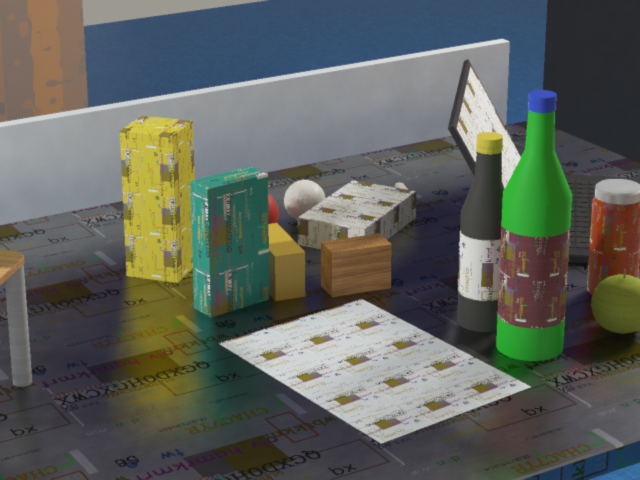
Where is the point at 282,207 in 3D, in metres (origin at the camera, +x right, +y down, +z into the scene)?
(-0.053, -0.046, 2.294)

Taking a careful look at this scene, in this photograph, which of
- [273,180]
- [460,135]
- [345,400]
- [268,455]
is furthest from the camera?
[273,180]

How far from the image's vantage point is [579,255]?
209.7 centimetres

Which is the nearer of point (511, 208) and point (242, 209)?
point (511, 208)

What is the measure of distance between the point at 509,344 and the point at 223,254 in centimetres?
35.4

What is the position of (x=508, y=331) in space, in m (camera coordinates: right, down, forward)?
(0.212, 0.103, 1.837)

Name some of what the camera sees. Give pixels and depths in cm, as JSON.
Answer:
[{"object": "ball", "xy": [302, 197], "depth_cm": 221.0}]

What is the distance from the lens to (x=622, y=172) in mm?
2431

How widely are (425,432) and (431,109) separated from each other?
107.3 cm

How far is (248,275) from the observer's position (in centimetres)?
196.3

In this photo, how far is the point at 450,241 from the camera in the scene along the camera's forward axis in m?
2.174

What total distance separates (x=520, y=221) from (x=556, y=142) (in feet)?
2.647

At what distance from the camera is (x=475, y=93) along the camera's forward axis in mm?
2279

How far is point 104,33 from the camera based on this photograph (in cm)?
656.6

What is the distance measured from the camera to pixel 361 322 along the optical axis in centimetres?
193.3

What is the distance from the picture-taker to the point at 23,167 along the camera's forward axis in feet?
7.608

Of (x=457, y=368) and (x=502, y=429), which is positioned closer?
(x=502, y=429)

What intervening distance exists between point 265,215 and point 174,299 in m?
0.159
